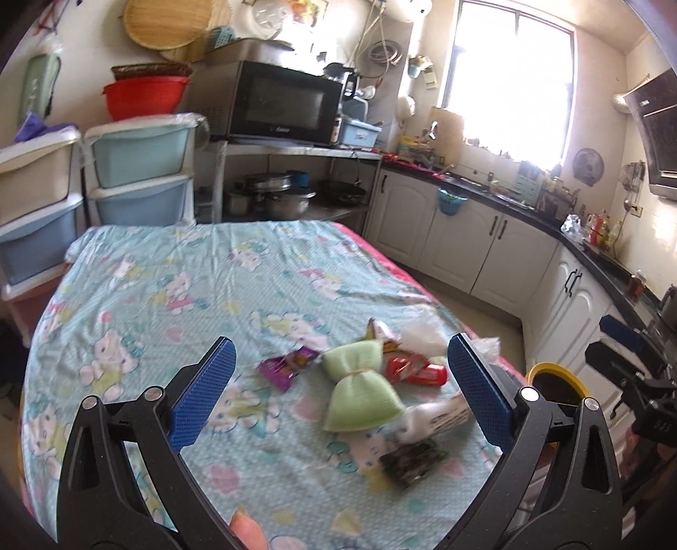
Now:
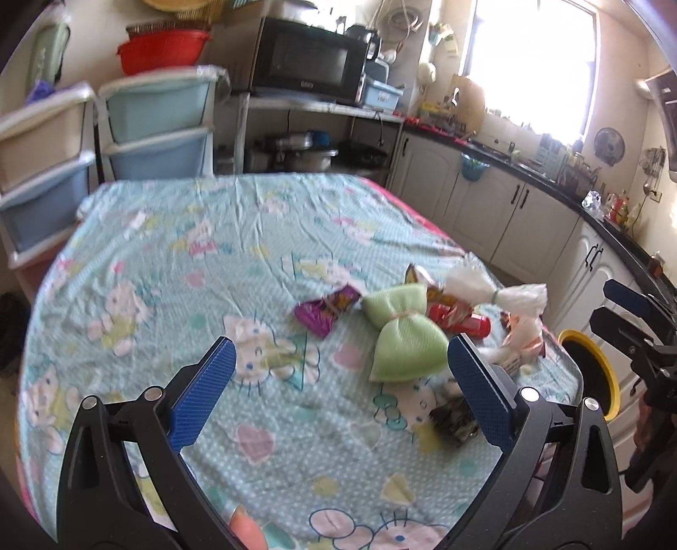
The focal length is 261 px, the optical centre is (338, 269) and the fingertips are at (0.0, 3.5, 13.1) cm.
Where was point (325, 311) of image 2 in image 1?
[287, 367]
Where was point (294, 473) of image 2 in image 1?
[257, 505]
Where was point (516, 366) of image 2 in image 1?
[464, 416]
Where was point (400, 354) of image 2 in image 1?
[352, 408]
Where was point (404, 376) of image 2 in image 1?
[356, 427]
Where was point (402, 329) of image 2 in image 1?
[354, 385]
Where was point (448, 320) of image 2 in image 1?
[401, 374]
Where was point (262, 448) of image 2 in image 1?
[230, 484]
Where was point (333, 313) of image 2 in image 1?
[293, 369]
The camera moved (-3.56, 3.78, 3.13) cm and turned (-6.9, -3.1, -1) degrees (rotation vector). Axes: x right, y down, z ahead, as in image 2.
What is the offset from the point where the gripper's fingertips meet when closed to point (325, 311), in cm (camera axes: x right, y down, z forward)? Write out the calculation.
Same point in image 1: (287, 367)
Lens distortion: too large to triangulate
Depth by eye ≈ 29.7 cm
Right of the camera = (x − centre x) × depth / focal length = (325 − 338) × 29.7 / 261 = -1.5 cm
Down from the camera = (y − centre y) × depth / focal length = (311 − 269) × 29.7 / 261 = 4.8 cm
Offset = (right, down, depth) − fingertips = (-1.5, 4.8, 29.7) − (0.0, 3.5, 13.1) = (-1.5, 1.3, 16.6) cm
Would the fingertips close on that exact spot? no
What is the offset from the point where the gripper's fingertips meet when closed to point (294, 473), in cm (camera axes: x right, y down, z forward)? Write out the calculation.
Same point in image 1: (257, 505)
Lens distortion: too large to triangulate
Depth by eye ≈ 15.9 cm
Right of the camera ≈ -3.5 cm
Down from the camera ≈ 16.4 cm
Offset = (right, down, depth) − fingertips = (-3.5, 16.4, 15.9) − (0.0, 3.5, 13.1) = (-3.5, 12.9, 2.8) cm
Would the fingertips close on that exact spot? no
